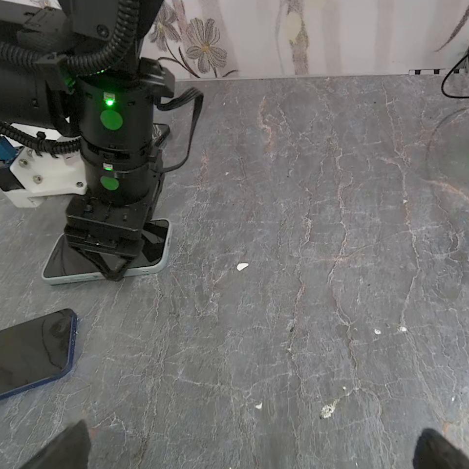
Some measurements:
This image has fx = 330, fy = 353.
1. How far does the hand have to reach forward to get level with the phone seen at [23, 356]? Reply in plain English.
Along the tool axis, the phone seen at [23, 356] sits beyond the tool tip by 7.2 inches.
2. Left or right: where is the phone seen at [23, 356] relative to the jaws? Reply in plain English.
To bring the tool in line with the phone seen at [23, 356], nudge it left.
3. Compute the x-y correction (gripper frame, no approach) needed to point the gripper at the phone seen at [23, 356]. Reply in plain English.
Aligning the claw with the phone seen at [23, 356] in gripper coordinates takes 8.6 inches left and 5.5 inches down.
